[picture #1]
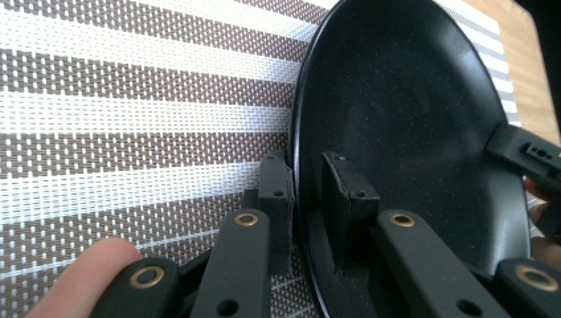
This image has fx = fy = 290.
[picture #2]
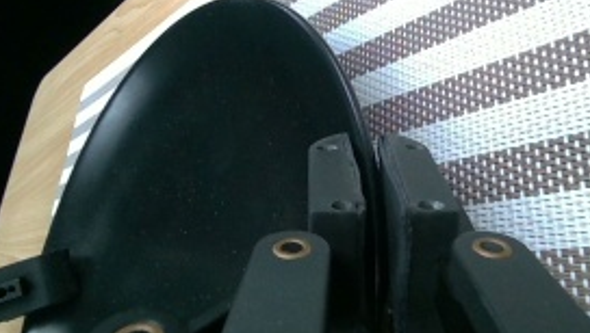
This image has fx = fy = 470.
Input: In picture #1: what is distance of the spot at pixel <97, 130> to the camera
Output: around 83 mm
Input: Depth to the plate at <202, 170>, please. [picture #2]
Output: around 190 mm
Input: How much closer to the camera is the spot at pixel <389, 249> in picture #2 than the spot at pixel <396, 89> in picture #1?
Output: 86 mm
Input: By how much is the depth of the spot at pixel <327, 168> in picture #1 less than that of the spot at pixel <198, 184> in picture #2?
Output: 96 mm
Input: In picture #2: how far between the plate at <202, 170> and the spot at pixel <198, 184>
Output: around 6 mm
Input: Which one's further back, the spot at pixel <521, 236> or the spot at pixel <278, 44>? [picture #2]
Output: the spot at pixel <278, 44>
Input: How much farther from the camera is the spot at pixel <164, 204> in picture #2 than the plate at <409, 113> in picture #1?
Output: 29 mm
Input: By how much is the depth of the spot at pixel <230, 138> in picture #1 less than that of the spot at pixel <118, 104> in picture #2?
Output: 126 mm
